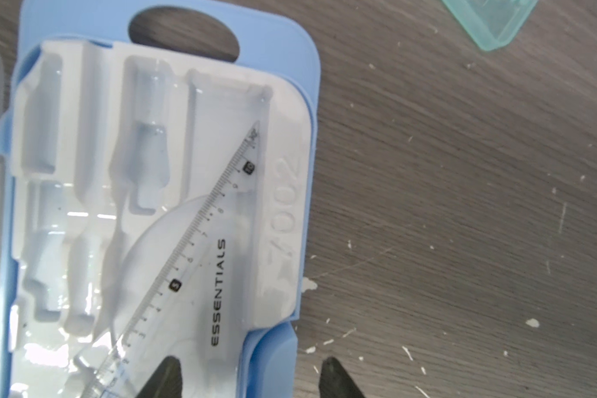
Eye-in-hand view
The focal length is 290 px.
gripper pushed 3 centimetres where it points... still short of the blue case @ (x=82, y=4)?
yes
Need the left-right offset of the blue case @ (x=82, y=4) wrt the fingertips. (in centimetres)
left by 5.8 centimetres
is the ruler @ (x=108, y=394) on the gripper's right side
no
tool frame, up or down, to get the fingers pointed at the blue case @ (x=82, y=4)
up
